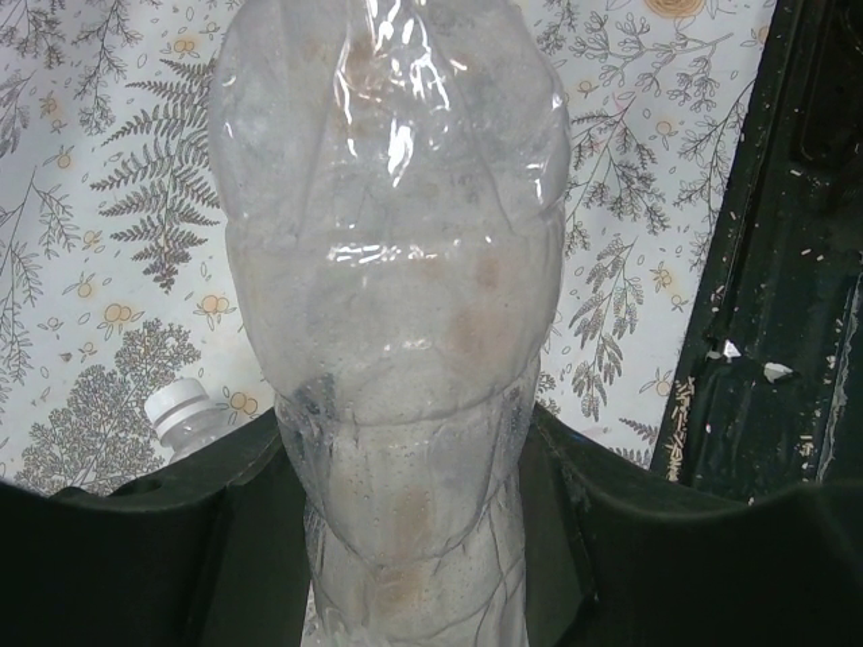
Quick check: width of the white cap in meters? Just the number.
0.019
Camera-to-white cap range in meters? Just the number.
0.259
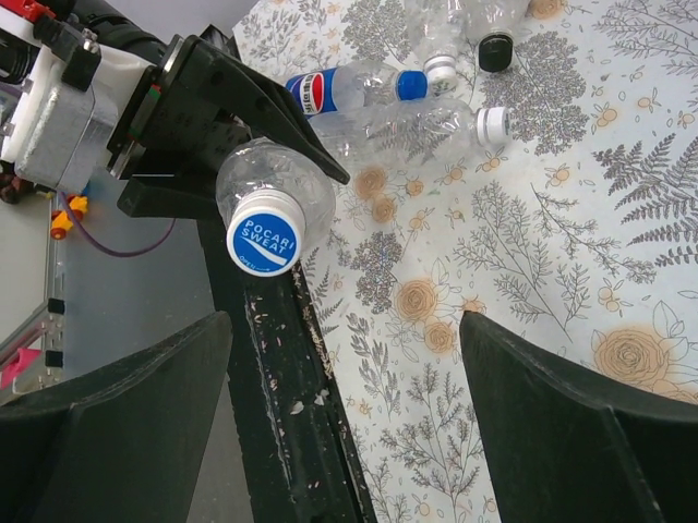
Quick check: width of the dark cap located at 495,49 in meters? Just the number.
0.029
Camera-to-white cap located at 267,222 range in meters? Just the number.
0.162
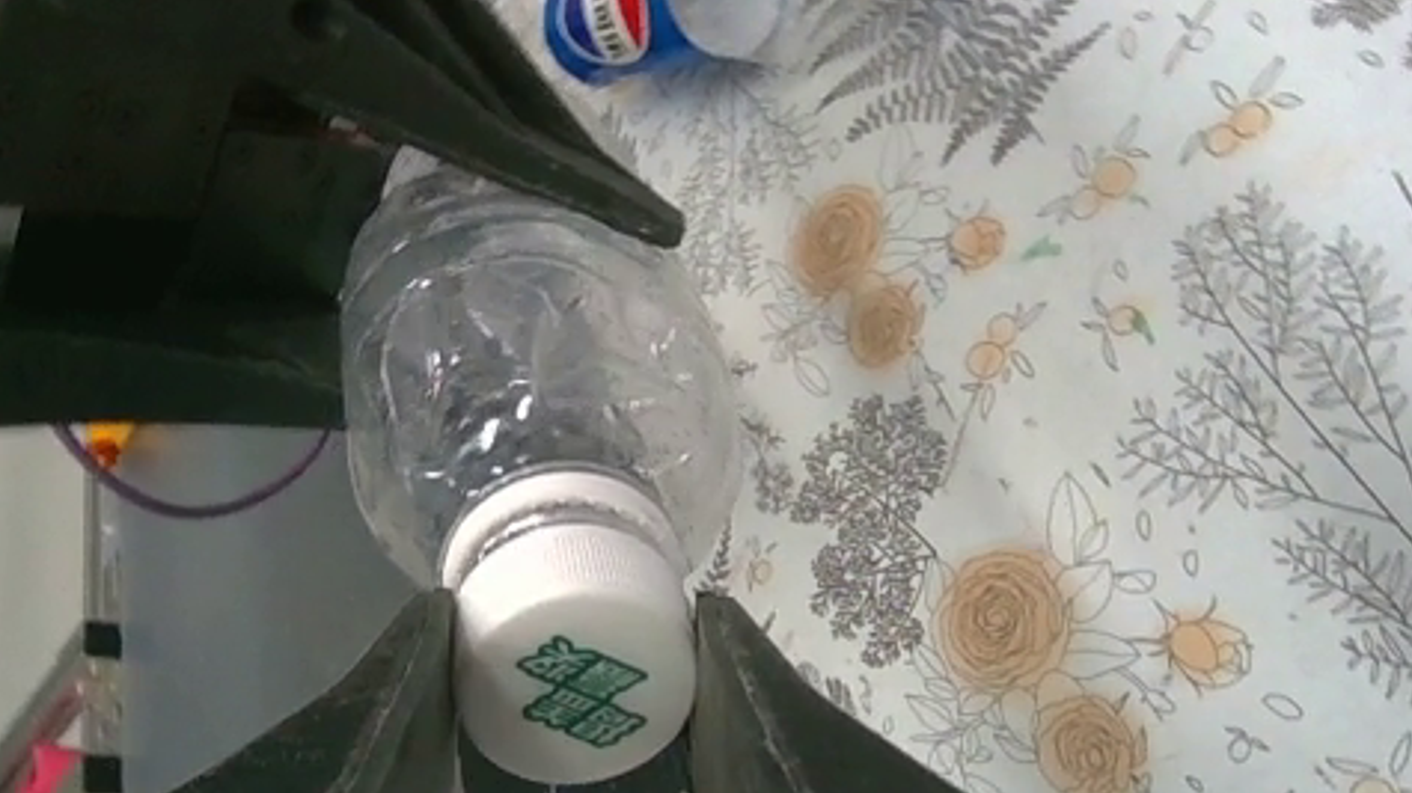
Camera-to-white cap range in meters? Just the number.
0.134
